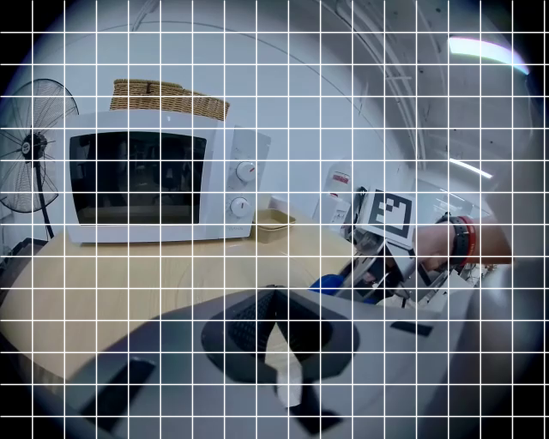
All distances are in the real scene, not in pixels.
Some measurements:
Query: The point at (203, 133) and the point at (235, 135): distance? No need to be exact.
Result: Measured in 3D, the distance from the point at (203, 133) to the point at (235, 135) is 6 cm.
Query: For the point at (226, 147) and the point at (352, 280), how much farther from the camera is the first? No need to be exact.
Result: The point at (226, 147) sits deeper in the scene than the point at (352, 280), by 6 cm.
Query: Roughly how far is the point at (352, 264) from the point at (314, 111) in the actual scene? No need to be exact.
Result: A string stretched from the point at (352, 264) to the point at (314, 111) would measure 157 cm.
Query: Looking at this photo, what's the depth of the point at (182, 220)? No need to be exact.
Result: From the lens, the point at (182, 220) is about 23 cm away.
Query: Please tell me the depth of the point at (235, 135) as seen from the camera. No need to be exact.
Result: Along the camera's viewing axis, the point at (235, 135) is 21 cm out.
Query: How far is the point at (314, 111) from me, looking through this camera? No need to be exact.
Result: From the lens, the point at (314, 111) is about 110 cm away.
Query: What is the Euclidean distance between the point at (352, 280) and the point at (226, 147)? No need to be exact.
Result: A straight line from the point at (352, 280) to the point at (226, 147) would be 27 cm long.
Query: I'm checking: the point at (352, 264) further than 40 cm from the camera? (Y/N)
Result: N
